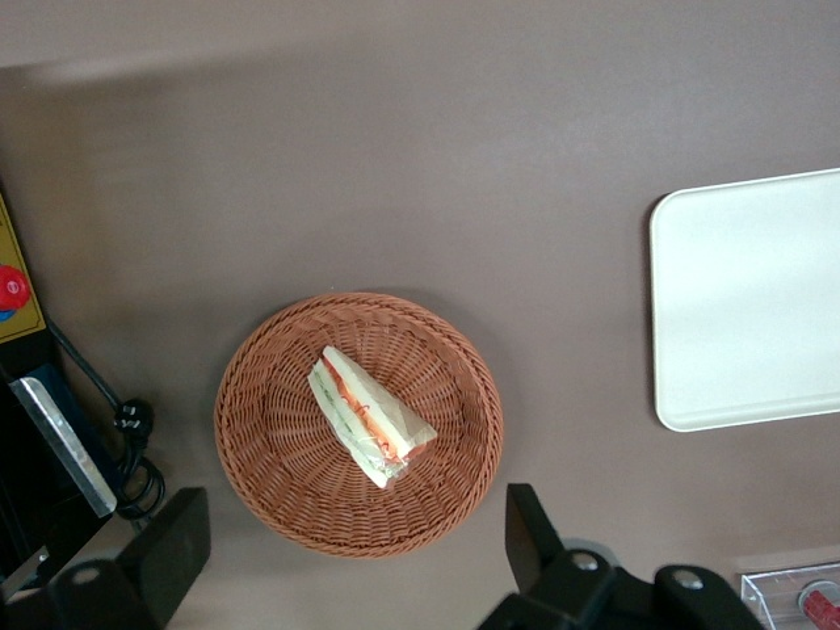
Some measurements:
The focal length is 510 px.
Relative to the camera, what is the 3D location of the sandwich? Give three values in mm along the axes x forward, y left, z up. [463, 42, -95]
